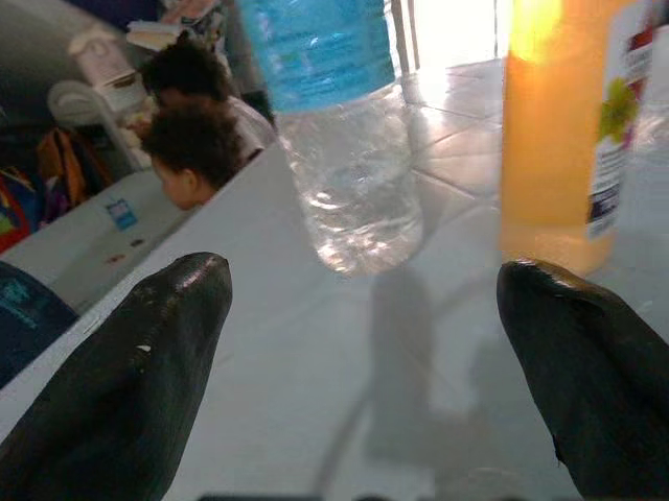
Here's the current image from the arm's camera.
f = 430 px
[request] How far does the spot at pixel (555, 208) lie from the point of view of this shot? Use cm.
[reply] I'd say 17.9 cm.
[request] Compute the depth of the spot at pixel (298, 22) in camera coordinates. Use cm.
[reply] The camera is 16.4 cm from the spot at pixel (298, 22).
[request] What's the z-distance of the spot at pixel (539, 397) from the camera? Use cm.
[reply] Maybe 8.4 cm.
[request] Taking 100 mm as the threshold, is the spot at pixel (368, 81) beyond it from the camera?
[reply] Yes.
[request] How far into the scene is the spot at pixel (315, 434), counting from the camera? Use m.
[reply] It's 0.161 m away.
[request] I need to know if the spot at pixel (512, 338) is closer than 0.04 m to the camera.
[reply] No.
